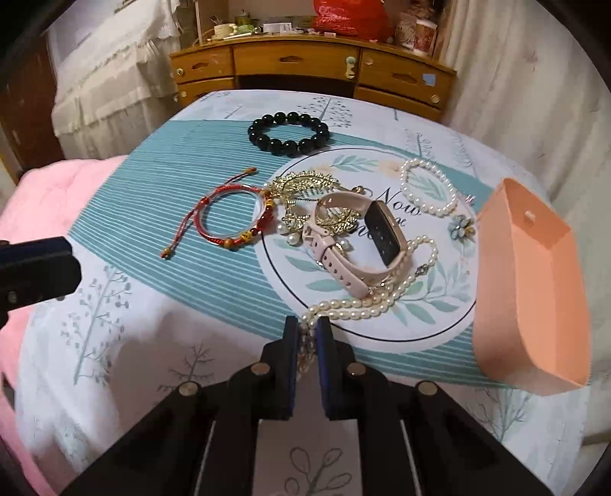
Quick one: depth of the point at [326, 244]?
Its depth is about 5.1 in.
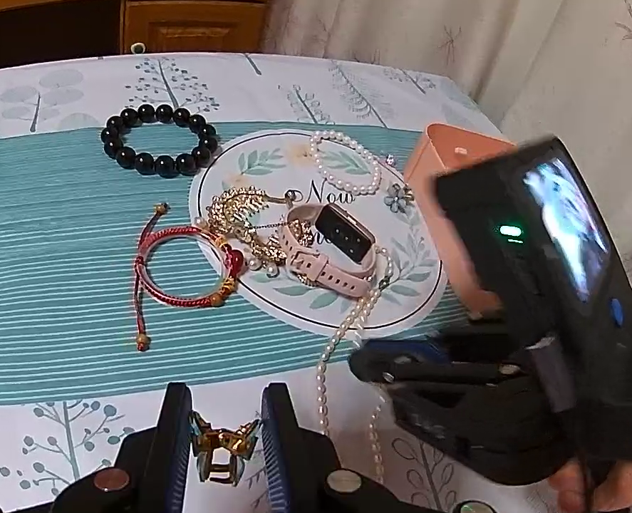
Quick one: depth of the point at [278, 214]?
Its depth is about 12.7 in.
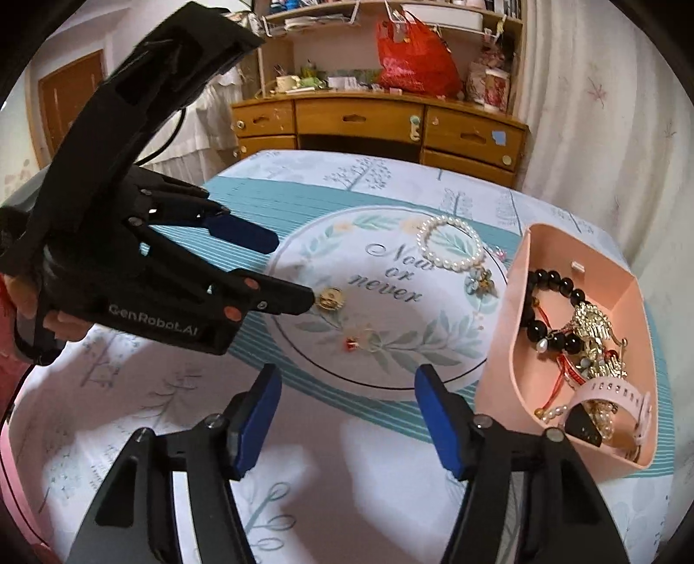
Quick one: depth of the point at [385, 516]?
Its depth is about 3.8 in.
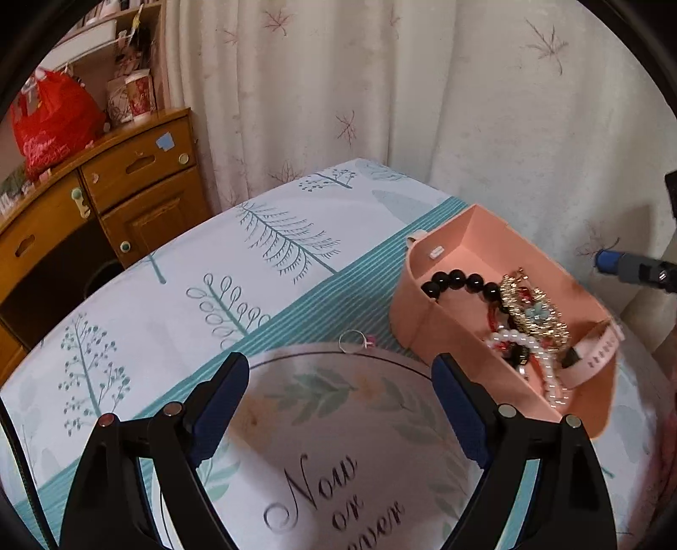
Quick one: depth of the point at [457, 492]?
Its depth is about 3.9 in.
